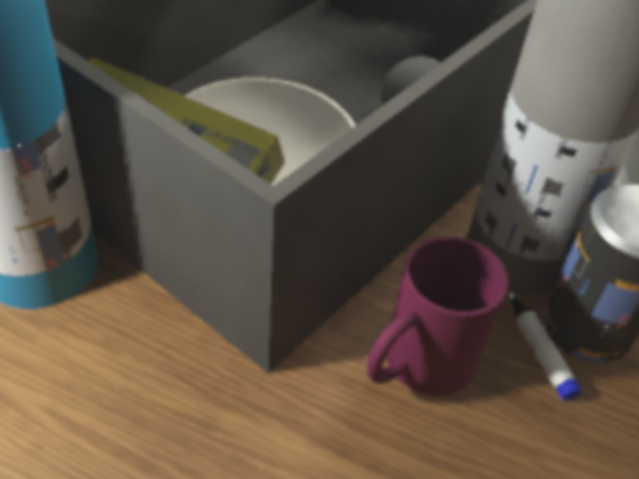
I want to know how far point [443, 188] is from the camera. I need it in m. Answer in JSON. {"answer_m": 0.647}
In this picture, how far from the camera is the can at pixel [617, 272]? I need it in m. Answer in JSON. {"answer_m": 0.520}
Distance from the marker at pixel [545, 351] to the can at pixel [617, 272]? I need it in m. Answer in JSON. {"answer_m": 0.089}
